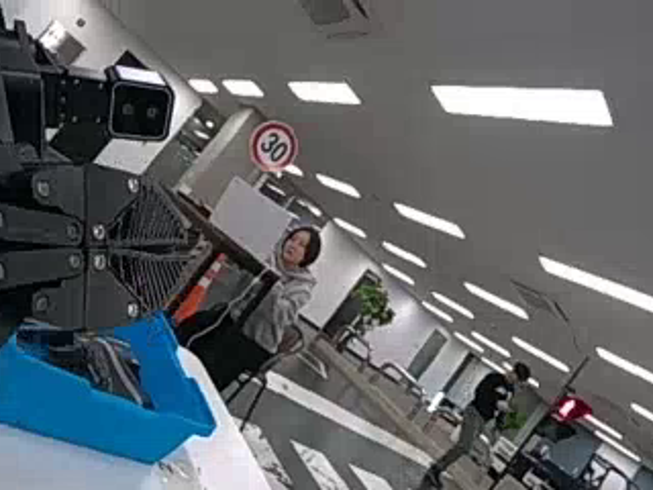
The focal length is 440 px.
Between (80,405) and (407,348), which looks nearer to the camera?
(80,405)

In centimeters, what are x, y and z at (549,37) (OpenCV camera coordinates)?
(118.6, -110.1, 233.2)

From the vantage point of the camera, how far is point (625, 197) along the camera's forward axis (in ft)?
9.82

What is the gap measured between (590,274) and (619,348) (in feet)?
5.94

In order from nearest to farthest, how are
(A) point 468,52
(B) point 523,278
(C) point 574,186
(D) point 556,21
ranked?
1. (D) point 556,21
2. (A) point 468,52
3. (C) point 574,186
4. (B) point 523,278

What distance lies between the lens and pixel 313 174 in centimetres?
739.7

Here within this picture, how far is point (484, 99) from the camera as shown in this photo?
304.4cm

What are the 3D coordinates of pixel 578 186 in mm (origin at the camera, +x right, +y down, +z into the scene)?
(1862, -430, 3258)

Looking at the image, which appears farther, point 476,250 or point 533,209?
point 476,250

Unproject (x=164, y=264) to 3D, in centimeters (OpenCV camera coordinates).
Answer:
(-6.9, 0.8, 18.8)

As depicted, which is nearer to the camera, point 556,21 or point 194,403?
point 194,403

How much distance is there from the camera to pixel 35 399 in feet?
1.36

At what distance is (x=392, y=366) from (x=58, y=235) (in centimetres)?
767.0

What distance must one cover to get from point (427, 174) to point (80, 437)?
456.4 cm

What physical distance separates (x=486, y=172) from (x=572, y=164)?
91.8 cm

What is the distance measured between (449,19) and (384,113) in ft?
5.02

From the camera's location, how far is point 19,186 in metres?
0.14

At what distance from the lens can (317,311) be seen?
24.438ft

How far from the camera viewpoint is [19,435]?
41.5 centimetres

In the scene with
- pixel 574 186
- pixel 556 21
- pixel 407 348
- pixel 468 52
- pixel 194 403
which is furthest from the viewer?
pixel 407 348

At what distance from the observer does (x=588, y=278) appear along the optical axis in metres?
4.33

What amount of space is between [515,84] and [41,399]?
3007 mm

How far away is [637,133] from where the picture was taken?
8.106 feet
